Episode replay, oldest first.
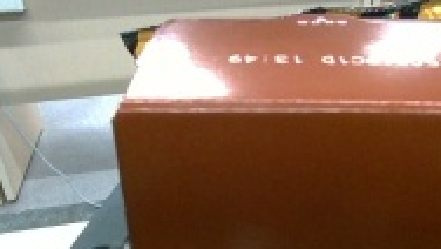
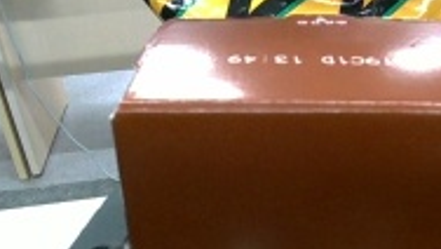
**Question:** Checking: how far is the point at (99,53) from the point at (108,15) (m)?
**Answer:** 0.114

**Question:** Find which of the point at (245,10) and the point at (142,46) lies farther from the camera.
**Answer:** point at (142,46)

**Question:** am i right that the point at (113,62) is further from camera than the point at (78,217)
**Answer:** yep

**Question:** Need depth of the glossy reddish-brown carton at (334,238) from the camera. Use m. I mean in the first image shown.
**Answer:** 0.067

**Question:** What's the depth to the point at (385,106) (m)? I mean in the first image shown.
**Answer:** 0.060

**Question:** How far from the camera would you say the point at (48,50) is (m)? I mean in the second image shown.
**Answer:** 1.493

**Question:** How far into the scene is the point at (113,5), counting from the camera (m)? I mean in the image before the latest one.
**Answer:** 1.463

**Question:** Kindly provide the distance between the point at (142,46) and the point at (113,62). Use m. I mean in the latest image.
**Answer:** 0.096

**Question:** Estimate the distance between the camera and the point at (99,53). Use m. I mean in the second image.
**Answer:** 1.515

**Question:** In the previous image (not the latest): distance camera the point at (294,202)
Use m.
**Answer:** 0.065

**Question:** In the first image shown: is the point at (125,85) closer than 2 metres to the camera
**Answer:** yep

